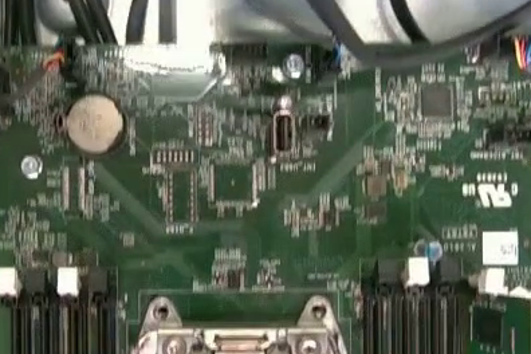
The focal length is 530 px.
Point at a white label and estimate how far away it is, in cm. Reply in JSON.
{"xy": [500, 246], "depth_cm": 19.0}
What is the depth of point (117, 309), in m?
0.190
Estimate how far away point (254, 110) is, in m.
0.191
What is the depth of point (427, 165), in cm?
19.1
